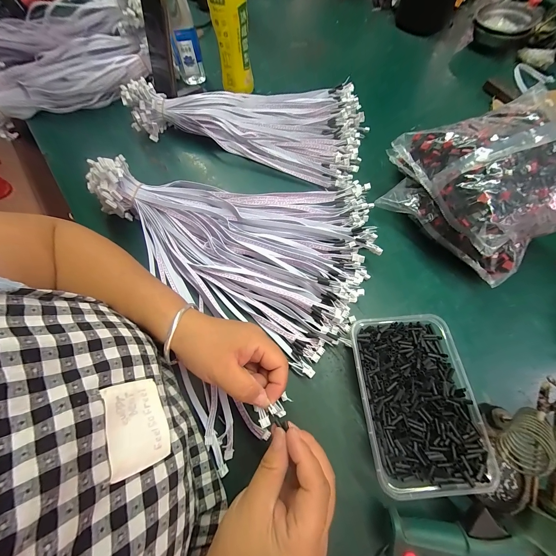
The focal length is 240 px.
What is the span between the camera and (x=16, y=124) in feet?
1.68

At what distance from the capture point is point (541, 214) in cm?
26.0

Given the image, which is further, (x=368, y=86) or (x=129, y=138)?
(x=368, y=86)

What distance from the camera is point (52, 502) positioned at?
4.90 inches

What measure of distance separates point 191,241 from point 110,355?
0.20 meters

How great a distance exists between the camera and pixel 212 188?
0.38 m

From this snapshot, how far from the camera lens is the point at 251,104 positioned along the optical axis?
46.8cm

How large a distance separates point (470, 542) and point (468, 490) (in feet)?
0.12

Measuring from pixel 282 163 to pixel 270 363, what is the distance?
34.0cm

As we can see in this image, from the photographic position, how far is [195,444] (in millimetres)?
244

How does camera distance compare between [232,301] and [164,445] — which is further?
[232,301]

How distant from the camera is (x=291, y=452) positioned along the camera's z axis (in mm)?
181

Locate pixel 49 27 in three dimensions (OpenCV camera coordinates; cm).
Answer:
(-48.3, -52.9, 51.0)

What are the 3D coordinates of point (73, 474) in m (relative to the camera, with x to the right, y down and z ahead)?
(-0.115, 0.110, 0.135)

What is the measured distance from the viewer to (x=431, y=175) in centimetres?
31.3

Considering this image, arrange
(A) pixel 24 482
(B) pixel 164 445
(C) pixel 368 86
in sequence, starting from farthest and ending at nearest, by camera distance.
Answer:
1. (C) pixel 368 86
2. (B) pixel 164 445
3. (A) pixel 24 482

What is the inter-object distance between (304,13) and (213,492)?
112.8 centimetres

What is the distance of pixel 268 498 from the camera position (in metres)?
0.17

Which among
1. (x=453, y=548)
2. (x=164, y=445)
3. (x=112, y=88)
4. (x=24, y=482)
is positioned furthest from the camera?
(x=112, y=88)

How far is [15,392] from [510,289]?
509 mm

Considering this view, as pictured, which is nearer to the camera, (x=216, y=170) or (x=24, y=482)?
(x=24, y=482)

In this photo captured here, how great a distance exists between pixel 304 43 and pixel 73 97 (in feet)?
1.78

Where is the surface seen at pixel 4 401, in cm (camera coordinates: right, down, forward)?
(-15.5, 7.0, 13.7)
